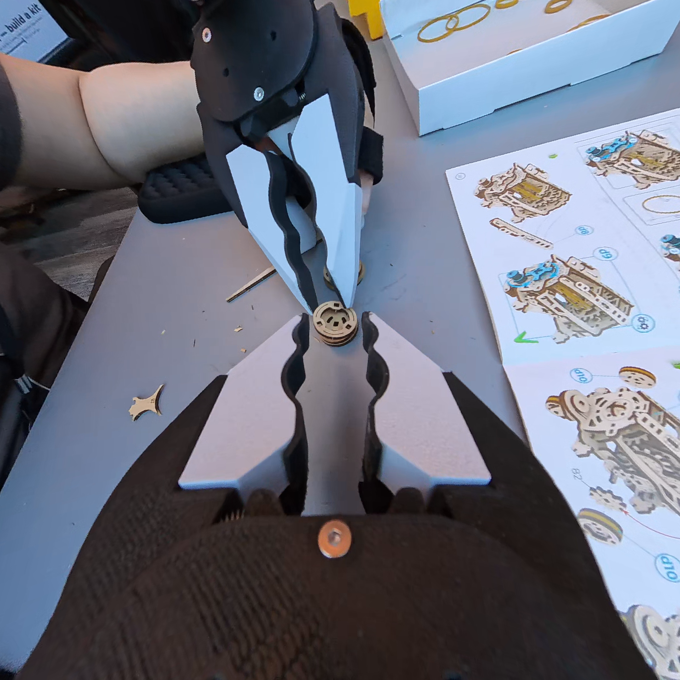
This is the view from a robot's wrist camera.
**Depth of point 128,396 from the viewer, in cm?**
20.6

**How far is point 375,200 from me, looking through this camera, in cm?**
22.0

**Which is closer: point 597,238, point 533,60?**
point 597,238

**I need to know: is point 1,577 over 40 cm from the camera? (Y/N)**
N.

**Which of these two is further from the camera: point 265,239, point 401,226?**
point 401,226

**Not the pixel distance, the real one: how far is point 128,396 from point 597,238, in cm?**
31.2

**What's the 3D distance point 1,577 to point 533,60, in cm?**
47.6

